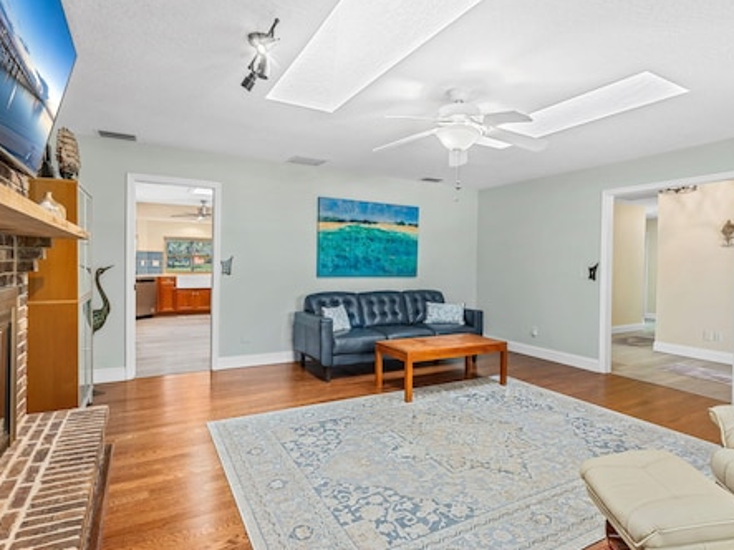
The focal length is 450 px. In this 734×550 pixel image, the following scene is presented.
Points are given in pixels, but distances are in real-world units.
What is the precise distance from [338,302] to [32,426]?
3.23 m

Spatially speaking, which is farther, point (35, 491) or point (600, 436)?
point (600, 436)

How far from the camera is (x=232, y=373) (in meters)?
4.96

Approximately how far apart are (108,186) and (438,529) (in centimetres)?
440

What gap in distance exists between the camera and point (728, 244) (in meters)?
5.58

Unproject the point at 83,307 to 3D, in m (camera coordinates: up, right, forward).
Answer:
(-0.24, -2.09, 3.49)

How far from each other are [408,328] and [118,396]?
9.59 feet

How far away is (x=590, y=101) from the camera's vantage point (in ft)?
10.5

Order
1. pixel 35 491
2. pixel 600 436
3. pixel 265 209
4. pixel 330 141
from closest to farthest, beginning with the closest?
1. pixel 35 491
2. pixel 600 436
3. pixel 330 141
4. pixel 265 209

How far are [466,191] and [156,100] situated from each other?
15.0 ft

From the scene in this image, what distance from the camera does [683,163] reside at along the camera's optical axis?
13.6ft

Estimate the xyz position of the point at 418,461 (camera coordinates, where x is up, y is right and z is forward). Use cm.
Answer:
(-116, 33, 278)

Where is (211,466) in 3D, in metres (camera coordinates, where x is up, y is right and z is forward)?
(-1.15, -0.93, 2.79)

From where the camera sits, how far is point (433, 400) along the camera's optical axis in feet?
13.0

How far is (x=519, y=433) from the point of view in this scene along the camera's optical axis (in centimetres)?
317

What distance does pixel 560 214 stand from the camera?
5.48 m

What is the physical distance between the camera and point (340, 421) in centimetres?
347

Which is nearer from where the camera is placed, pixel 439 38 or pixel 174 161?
pixel 439 38

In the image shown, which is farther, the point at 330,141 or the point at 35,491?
the point at 330,141

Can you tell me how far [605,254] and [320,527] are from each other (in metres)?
4.35

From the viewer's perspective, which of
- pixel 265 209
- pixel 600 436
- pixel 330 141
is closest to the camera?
pixel 600 436

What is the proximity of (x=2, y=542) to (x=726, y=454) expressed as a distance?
282 centimetres

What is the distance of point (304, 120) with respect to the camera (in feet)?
12.3
